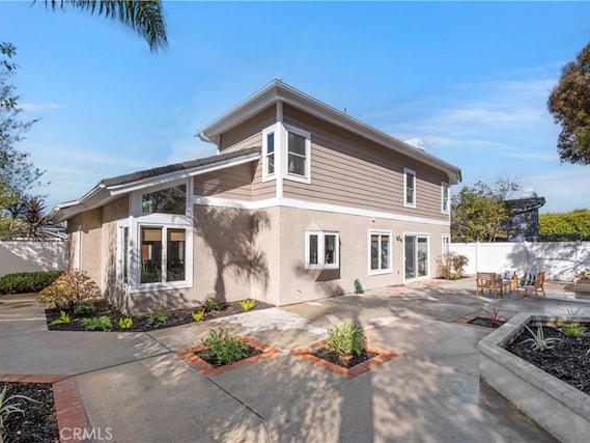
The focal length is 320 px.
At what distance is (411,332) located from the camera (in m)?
6.41

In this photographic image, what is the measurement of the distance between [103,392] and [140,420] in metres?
0.98

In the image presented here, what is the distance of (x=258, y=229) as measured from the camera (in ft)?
32.6

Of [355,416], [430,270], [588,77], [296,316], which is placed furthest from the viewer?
[430,270]

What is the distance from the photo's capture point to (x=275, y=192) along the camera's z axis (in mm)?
9383

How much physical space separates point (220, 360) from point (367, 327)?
3376 millimetres

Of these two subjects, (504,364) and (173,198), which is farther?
(173,198)

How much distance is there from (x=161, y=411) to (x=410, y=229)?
1286 cm

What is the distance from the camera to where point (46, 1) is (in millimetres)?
4388

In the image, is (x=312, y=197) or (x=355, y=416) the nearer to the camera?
(x=355, y=416)

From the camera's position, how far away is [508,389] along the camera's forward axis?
365cm

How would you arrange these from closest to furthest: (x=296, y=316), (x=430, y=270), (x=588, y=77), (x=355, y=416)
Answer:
(x=355, y=416) < (x=296, y=316) < (x=588, y=77) < (x=430, y=270)

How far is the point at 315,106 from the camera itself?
9597 millimetres

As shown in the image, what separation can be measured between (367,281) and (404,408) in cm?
862

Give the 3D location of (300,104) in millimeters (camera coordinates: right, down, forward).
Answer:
(164, -3423, 9305)

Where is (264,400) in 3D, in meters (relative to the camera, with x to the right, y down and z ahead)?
(-0.34, 2.07, 3.69)

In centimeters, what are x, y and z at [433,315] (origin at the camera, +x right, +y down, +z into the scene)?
(348, 236, 783)

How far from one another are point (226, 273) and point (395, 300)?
5313 millimetres

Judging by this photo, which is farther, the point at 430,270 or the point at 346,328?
the point at 430,270

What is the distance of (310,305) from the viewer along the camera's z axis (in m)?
9.26

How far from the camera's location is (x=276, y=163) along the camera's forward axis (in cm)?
933

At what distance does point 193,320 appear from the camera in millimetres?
7714

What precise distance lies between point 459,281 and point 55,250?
18.7 meters
